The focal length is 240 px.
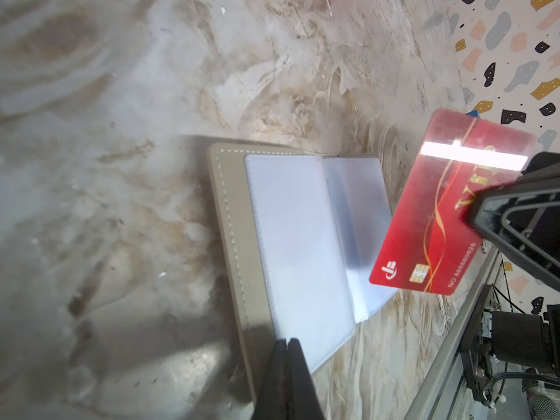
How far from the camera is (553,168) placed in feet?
0.400

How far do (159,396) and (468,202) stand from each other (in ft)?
0.496

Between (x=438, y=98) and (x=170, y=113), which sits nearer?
(x=170, y=113)

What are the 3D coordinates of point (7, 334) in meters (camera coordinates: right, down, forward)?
(-0.070, 0.030, 0.061)

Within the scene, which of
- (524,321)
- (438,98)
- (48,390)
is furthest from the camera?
(438,98)

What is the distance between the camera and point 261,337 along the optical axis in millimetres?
93

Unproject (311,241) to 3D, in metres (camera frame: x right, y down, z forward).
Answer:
(0.016, 0.015, 0.119)

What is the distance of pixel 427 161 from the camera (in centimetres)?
10.8

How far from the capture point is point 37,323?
0.064m

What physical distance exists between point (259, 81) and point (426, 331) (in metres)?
0.250

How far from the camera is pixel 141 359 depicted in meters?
0.077

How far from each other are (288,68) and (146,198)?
11.1 cm

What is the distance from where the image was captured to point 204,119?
106mm

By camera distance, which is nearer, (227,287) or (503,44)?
(227,287)

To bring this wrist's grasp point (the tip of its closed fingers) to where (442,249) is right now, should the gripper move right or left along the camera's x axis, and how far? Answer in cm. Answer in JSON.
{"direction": "right", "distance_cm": 8.4}

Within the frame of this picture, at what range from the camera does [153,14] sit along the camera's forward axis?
0.325 feet

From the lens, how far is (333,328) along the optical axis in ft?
0.395

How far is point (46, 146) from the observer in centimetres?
7.2

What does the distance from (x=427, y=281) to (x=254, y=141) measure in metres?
0.117

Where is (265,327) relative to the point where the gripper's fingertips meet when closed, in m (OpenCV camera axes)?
(-0.008, -0.010, 0.003)

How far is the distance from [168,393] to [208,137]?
0.304ft

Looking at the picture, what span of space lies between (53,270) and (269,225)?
7.0 centimetres

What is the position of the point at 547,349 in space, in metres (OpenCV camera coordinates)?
(0.325, 0.157, 0.271)

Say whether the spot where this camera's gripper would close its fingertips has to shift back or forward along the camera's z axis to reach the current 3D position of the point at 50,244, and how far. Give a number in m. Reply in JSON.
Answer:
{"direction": "back", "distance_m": 0.023}

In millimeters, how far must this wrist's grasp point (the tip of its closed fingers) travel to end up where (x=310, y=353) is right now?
24

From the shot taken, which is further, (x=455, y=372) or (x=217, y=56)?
(x=455, y=372)

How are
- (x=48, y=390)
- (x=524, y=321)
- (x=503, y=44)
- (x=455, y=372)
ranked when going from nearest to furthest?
(x=48, y=390) < (x=455, y=372) < (x=524, y=321) < (x=503, y=44)
